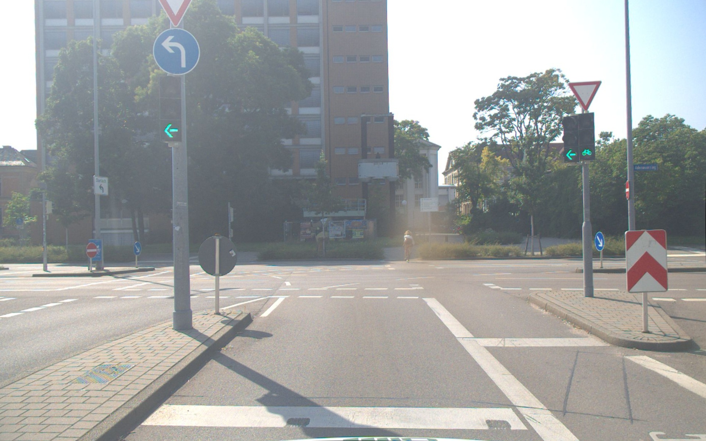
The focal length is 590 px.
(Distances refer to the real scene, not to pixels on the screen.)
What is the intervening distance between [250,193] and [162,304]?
38.7 meters

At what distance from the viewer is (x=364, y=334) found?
817 centimetres

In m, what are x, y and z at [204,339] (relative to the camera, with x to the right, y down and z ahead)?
(-1.87, 1.41, 7.18)

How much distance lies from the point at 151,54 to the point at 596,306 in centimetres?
761

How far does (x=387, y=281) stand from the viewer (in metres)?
16.3

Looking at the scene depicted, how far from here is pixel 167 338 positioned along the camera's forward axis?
7.25 metres

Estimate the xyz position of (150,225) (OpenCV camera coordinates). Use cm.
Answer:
(-2119, 86, 6037)

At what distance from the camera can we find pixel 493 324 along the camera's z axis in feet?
29.3

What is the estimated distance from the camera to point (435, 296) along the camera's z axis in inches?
477

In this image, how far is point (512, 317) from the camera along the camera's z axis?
9426mm

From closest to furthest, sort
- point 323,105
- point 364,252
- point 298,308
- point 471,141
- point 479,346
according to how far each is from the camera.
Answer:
1. point 479,346
2. point 298,308
3. point 364,252
4. point 471,141
5. point 323,105

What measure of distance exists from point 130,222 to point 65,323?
54374 millimetres

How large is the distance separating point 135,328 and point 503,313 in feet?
19.2

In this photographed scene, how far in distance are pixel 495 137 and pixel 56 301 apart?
5743 centimetres

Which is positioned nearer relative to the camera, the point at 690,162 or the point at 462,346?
the point at 462,346

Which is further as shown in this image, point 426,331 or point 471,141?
point 471,141

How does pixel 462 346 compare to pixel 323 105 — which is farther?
pixel 323 105

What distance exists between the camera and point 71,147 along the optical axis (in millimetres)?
44520

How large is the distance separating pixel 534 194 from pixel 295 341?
27.1 m

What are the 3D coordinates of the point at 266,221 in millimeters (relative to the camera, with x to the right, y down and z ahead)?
(-8305, 391, 53355)

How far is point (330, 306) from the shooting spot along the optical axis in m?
10.9

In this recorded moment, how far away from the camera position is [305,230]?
4527 cm

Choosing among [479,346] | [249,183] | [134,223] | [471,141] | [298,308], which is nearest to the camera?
[479,346]
